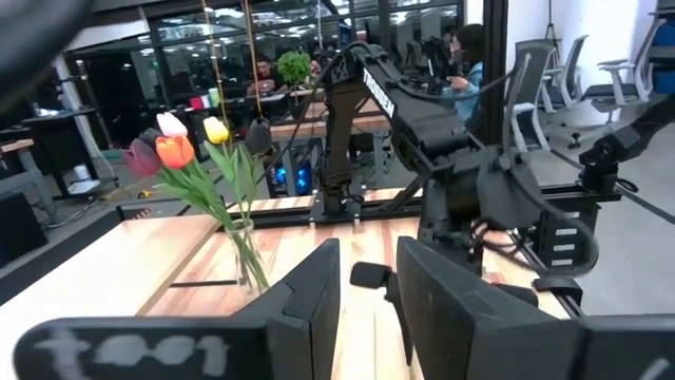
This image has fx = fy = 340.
Suppose a half-photo thumbnail must include the bloom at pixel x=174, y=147. Which half, right or left, should it show?
Answer: left
Suppose a robot must pull the bloom, not push it, so it lines up with the image centre. Which side of the bloom should the gripper hold, left or right?
Answer: right
If the pink tulip at pixel x=141, y=158 were pushed to the left in the image, would it end up nearer the photo's centre?
Answer: no
